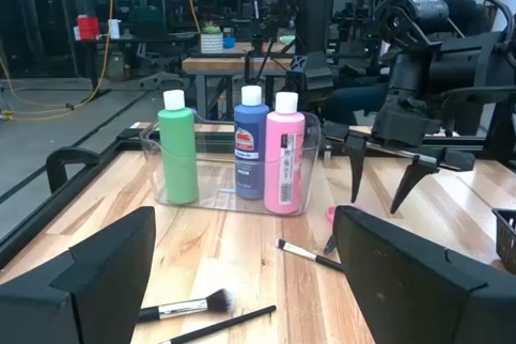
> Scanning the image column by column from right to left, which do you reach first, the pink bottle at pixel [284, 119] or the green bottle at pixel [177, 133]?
The pink bottle
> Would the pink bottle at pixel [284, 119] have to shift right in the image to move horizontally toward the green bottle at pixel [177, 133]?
No
